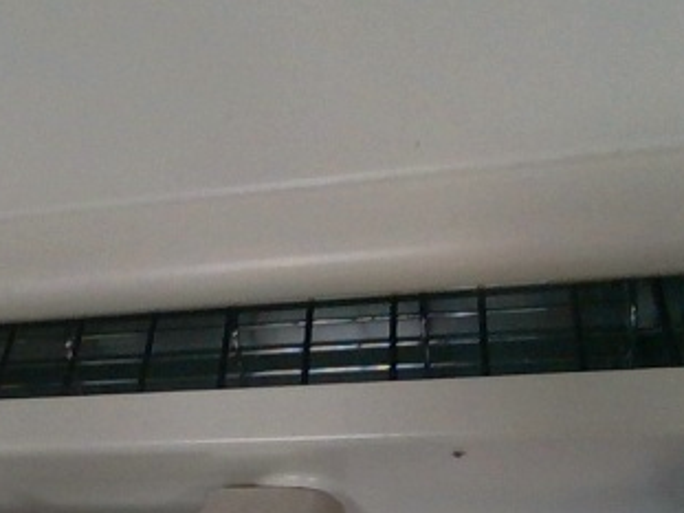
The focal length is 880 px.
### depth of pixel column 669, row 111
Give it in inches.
Depth: 4.2 inches.

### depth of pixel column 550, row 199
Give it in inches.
Depth: 4.0 inches.

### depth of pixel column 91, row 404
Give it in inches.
Depth: 3.9 inches.

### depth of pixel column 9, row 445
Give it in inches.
Depth: 3.8 inches.

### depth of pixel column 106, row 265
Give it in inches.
Depth: 4.1 inches.

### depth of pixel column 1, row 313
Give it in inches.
Depth: 4.3 inches.

